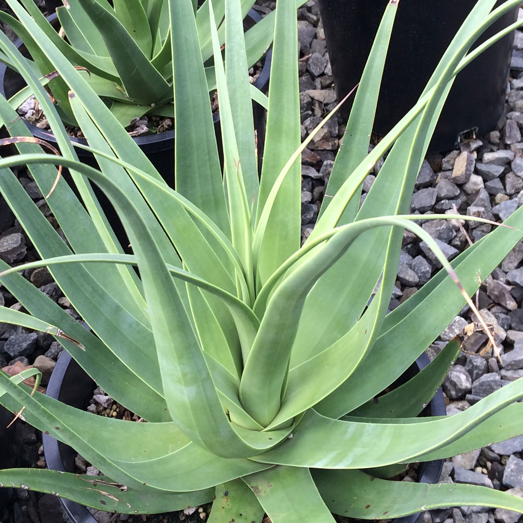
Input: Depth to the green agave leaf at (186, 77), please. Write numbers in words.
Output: eighty-five centimetres
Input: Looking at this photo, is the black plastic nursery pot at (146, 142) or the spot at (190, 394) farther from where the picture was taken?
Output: the black plastic nursery pot at (146, 142)
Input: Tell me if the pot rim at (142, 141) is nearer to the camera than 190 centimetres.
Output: yes
